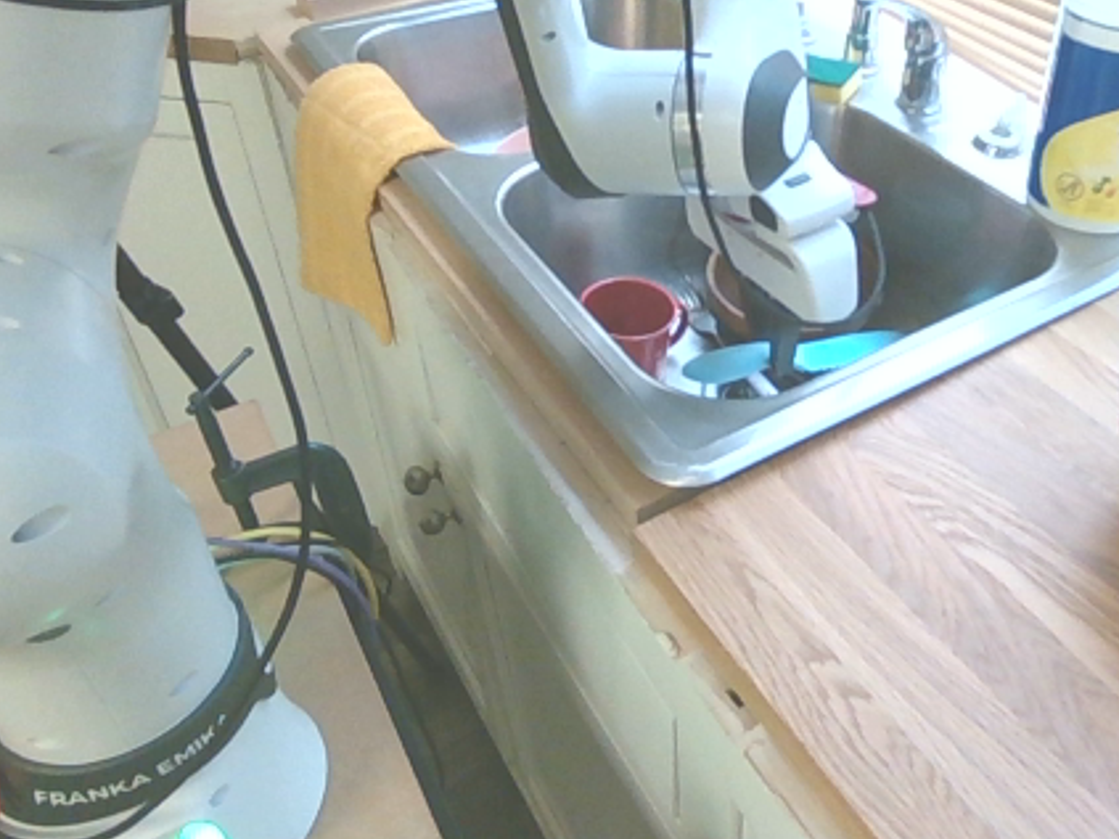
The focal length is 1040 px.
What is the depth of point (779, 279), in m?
0.80
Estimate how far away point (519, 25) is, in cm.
62.3
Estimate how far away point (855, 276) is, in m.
0.77
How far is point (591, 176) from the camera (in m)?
0.70
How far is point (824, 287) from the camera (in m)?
0.76
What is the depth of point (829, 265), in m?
0.75
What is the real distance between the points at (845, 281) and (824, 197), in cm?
6.6
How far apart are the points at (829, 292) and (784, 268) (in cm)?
4.5
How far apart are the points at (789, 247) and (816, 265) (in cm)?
2.3
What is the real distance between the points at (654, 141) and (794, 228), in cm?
13.1
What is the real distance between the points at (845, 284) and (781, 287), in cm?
5.8
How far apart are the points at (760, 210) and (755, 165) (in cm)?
9.3
